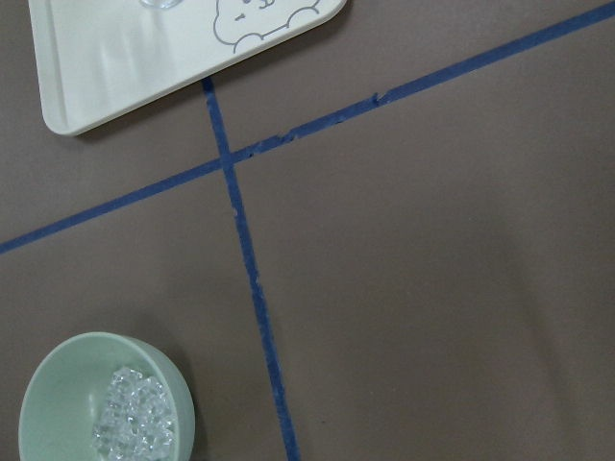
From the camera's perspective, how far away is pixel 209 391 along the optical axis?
34.3 cm

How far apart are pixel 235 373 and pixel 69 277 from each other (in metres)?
0.184

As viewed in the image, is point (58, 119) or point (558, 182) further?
point (58, 119)

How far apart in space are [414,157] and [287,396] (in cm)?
19.6

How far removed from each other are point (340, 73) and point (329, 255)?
0.142 metres

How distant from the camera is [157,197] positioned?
1.255 feet

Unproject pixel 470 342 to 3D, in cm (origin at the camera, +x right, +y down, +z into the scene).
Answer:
(10.6, 7.4, 29.2)

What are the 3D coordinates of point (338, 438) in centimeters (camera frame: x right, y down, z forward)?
(2.1, 14.6, 30.9)

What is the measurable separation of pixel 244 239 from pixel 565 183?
0.229 metres

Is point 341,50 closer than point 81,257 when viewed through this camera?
Yes

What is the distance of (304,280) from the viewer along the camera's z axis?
33.2 cm

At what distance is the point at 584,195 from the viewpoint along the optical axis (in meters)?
0.282

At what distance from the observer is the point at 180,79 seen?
0.389 meters

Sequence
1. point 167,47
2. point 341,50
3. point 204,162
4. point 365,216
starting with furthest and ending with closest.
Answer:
point 167,47
point 204,162
point 341,50
point 365,216

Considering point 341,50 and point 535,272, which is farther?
point 341,50

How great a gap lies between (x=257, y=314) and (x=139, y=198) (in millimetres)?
150

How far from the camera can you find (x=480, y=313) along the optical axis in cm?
29.2

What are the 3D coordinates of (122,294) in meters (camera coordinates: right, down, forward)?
(-0.159, 0.056, 0.380)

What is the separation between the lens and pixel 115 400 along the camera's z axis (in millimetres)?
360

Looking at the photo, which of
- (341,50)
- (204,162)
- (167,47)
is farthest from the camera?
(167,47)

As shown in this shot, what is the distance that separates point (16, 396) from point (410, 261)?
1.216ft

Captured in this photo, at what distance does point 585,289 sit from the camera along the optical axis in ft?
0.902

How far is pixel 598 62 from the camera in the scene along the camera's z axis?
11.39 inches
